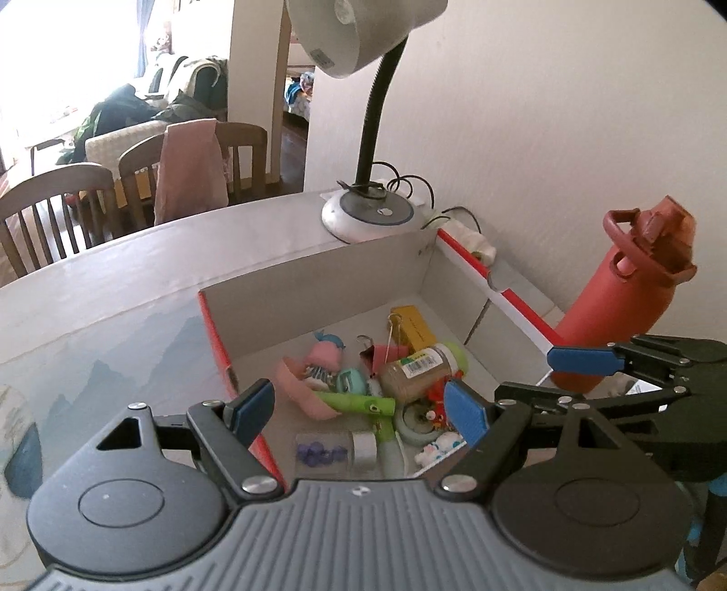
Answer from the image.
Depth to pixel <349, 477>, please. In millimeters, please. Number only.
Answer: 267
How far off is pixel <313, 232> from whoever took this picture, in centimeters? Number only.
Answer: 51.9
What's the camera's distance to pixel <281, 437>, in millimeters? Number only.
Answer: 283
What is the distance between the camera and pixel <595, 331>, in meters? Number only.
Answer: 0.303
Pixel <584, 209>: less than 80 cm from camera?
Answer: yes
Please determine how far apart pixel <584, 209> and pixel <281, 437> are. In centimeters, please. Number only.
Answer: 52.4
